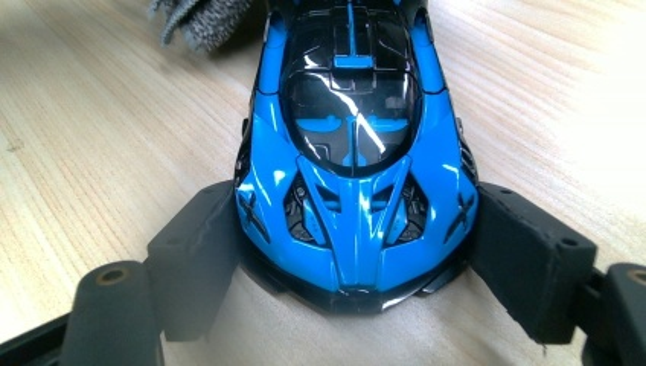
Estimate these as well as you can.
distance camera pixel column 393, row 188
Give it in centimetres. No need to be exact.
Around 9 cm.
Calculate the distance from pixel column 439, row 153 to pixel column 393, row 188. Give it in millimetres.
Around 17 mm.
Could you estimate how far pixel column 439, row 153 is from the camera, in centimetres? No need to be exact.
Around 9 cm.
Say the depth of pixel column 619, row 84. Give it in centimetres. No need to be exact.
Around 14 cm.
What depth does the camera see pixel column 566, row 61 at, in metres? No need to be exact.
Around 0.15 m.
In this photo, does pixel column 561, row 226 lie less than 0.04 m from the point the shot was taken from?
No.
